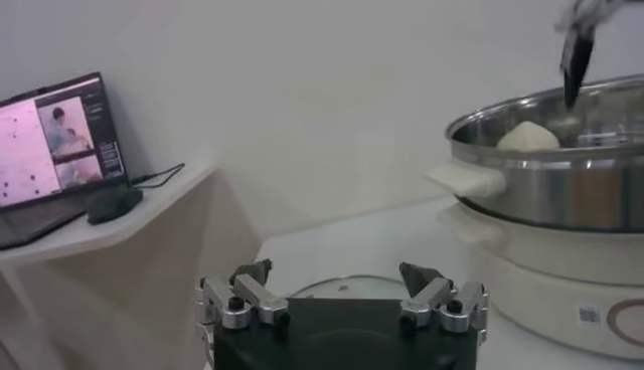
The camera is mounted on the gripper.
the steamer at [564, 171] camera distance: 27.6 cm
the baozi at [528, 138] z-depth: 42.0 cm
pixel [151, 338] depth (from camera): 94.6 cm
